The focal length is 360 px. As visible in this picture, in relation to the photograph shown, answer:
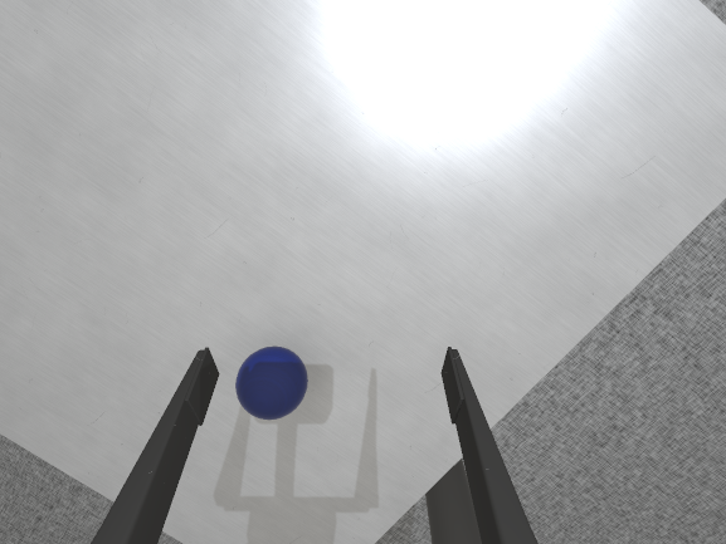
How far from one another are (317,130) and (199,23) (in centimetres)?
11.0

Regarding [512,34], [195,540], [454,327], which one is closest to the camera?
[512,34]

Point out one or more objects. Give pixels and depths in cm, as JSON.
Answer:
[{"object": "ball", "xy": [271, 382], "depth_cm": 26.7}]

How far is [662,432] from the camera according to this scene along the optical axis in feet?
4.067

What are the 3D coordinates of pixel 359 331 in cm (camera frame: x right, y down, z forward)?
(-0.4, 5.0, 30.9)

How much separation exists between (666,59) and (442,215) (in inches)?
7.08

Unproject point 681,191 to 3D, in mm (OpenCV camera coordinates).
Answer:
(234, -59, 267)

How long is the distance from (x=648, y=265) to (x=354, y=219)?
0.231 m

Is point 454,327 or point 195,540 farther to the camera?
point 195,540

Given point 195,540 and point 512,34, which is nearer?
point 512,34

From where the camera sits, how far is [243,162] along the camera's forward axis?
27.8cm

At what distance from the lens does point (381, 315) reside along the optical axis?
0.304 metres

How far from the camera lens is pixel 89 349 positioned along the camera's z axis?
1.074 feet

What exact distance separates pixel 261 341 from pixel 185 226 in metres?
0.114

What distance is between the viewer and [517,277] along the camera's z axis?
0.951ft

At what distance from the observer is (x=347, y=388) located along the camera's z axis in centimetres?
32.4

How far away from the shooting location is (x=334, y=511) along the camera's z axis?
1.182 ft

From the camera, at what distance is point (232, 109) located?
0.880 feet
